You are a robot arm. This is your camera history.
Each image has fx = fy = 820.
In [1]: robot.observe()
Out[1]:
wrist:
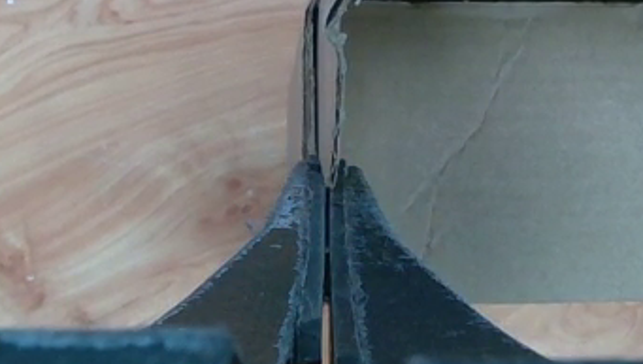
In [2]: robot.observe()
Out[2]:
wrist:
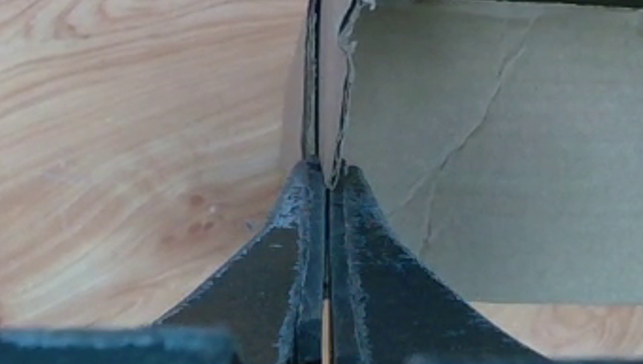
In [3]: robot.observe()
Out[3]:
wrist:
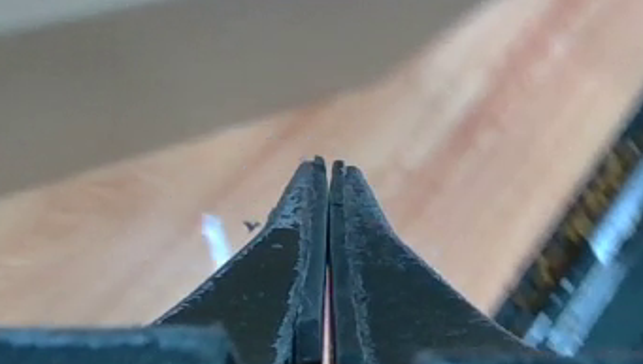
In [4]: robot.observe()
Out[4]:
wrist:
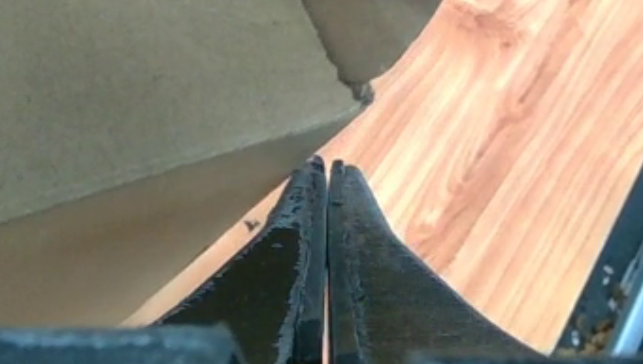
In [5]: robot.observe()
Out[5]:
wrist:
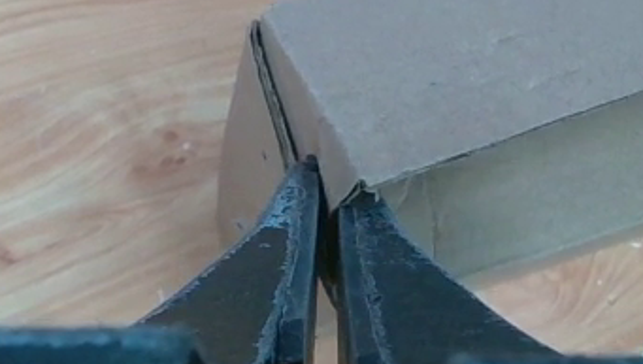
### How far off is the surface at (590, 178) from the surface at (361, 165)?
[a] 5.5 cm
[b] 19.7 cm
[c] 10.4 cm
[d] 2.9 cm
a

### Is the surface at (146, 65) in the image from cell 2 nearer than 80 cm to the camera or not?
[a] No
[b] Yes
b

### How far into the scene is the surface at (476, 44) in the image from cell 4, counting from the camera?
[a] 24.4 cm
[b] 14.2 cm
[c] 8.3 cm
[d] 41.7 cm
d

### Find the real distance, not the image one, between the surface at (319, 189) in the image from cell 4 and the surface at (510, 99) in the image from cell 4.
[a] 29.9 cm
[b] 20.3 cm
a

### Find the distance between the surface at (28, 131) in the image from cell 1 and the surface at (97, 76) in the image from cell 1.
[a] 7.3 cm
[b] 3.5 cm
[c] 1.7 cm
b

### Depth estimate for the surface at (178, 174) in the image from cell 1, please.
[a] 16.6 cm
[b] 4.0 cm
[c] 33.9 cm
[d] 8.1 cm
c

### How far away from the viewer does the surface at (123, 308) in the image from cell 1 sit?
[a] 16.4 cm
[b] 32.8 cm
b

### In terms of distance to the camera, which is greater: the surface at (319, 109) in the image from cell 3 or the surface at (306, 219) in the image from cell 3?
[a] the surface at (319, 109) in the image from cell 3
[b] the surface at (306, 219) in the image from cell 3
a

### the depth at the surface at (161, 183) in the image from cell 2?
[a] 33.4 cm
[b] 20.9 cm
a

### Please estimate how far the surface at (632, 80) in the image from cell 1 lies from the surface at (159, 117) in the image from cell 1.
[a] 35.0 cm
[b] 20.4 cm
b

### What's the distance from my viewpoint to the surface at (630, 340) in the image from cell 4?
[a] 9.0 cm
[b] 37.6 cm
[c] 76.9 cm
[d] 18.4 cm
b

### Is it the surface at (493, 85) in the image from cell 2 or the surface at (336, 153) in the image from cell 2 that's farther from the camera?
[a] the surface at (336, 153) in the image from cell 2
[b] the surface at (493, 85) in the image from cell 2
b

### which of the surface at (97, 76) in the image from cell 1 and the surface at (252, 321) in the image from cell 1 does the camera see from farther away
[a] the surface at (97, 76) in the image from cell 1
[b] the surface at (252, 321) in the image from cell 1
a

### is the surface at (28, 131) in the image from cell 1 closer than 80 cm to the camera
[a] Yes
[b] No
a

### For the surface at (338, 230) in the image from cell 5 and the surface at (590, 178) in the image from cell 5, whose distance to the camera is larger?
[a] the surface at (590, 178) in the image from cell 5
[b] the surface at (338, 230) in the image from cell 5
a

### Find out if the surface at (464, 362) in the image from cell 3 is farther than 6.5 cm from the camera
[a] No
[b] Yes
a

